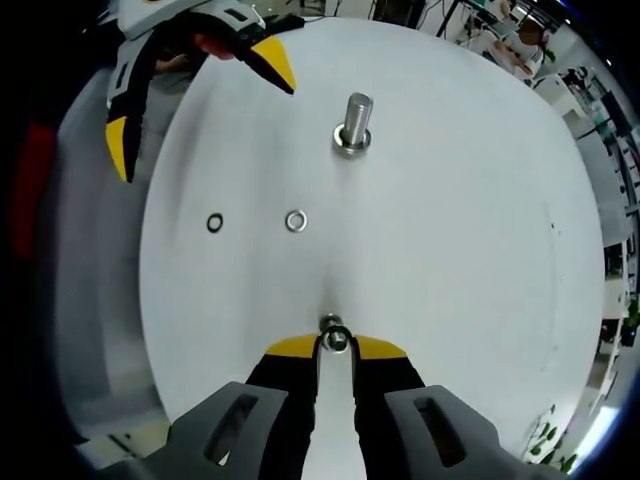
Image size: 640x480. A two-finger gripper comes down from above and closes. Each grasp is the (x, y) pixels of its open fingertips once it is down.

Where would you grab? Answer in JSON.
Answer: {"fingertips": [[332, 119], [378, 129]]}

